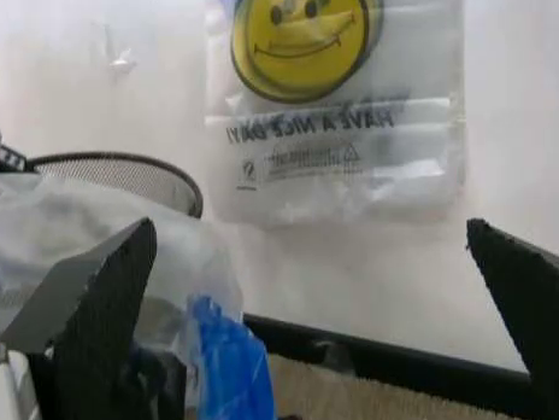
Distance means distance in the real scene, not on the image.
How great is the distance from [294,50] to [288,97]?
4.1cm

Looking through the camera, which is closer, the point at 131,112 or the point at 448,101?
the point at 448,101

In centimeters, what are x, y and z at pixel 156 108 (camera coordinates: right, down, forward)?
(-19.3, -12.0, 61.2)

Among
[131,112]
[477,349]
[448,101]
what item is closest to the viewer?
[448,101]

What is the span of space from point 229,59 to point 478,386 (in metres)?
0.447

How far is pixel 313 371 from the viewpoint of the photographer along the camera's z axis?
60.4 cm

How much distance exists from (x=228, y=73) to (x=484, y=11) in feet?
0.929

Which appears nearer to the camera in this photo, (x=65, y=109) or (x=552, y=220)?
(x=552, y=220)

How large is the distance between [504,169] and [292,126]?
238 millimetres

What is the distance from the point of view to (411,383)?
54.4 cm

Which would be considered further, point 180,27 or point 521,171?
point 180,27

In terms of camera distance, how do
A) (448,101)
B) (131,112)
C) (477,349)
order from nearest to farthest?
(448,101) → (477,349) → (131,112)

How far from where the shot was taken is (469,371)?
0.505m

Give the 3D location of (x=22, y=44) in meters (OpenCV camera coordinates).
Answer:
(-0.476, -0.230, 0.713)

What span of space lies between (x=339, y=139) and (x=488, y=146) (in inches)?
6.34

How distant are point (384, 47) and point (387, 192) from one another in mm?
122

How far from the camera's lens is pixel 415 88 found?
42.9cm

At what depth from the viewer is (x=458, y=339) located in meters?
0.510

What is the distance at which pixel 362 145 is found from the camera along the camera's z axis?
46.0cm

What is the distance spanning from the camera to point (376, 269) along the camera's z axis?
0.530 meters

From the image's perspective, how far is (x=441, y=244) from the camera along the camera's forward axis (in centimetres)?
48.1

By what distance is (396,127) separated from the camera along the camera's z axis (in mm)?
444

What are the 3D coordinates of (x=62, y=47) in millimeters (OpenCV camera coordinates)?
(-377, -211, 670)
